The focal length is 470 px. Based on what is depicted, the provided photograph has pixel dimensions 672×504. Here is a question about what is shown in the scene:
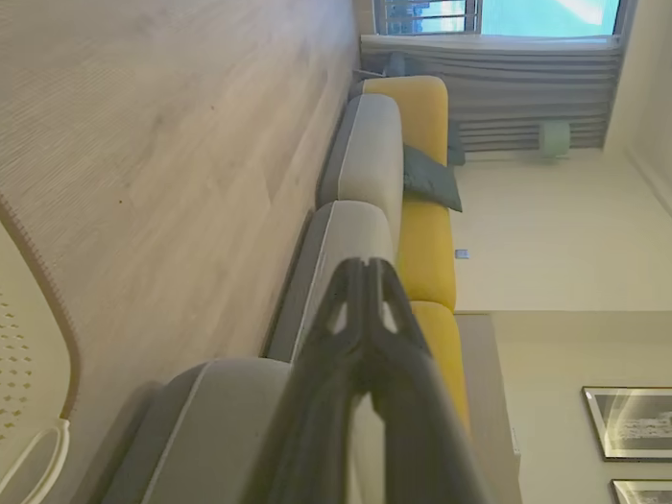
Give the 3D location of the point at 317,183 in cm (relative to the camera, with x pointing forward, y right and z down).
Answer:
(226.1, -9.3, -33.2)

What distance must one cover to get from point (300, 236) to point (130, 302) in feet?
3.74

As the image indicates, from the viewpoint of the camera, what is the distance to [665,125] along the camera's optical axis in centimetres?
347.5

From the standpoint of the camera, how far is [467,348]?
2.54m

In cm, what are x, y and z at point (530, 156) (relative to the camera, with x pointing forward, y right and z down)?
(410.8, 177.3, -87.1)

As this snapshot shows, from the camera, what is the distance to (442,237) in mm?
2773

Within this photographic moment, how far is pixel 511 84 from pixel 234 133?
10.803 feet

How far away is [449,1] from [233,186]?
11.681ft

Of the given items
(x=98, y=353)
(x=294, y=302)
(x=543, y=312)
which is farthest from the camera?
(x=543, y=312)

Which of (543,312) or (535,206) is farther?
(535,206)

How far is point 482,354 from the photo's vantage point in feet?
8.18

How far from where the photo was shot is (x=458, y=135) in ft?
13.36

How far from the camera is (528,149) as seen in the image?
4145mm

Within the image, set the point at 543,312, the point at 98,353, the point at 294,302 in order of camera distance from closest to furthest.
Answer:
the point at 98,353, the point at 294,302, the point at 543,312

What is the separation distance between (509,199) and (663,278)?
48.57 inches

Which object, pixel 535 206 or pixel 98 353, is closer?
pixel 98 353

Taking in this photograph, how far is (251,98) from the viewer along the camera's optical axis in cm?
141.5

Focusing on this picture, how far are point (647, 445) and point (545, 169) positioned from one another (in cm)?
233.4

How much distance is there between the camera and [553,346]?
2.92 m

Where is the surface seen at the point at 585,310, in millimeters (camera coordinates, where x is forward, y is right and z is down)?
(2701, 1478, 352)

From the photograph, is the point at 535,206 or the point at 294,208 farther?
the point at 535,206

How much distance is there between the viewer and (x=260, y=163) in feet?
4.93

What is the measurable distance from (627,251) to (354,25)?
2652 millimetres
